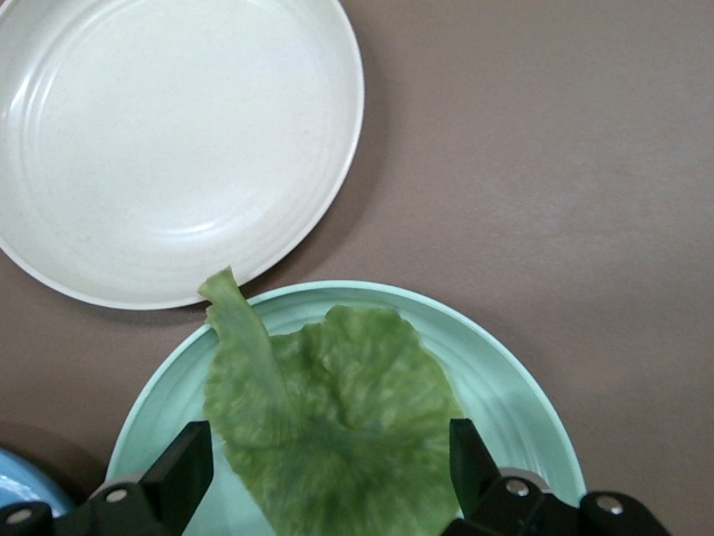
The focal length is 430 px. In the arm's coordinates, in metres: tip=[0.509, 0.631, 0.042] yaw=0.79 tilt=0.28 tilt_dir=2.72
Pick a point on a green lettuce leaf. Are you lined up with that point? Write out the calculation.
Green lettuce leaf: at (325, 429)
Where the gripper would land: (341, 412)
Error right in the picture ≈ -0.007 m
Error up in the picture ≈ -0.007 m
Picture right, in the arm's axes = (cos(yaw), sin(yaw)) = (cos(0.79), sin(0.79)) = (0.704, 0.710)
Picture up, in the arm's axes = (-sin(yaw), cos(yaw)) = (-0.710, 0.704)
Move = error right · picture right + error up · picture up = -0.007 · (0.704, 0.710) + (-0.007) · (-0.710, 0.704) = (0.000, -0.010) m
Target = tip + move = (0.509, 0.631) + (0.000, -0.010) = (0.509, 0.621) m
Length of the move = √(0.000² + (-0.010)²) = 0.010 m
Lined up (within 0.02 m)? 0.010 < 0.02, so yes
